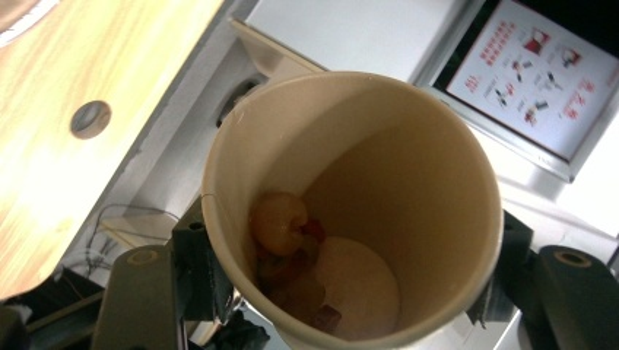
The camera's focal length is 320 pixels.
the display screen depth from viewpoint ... 135.1 centimeters
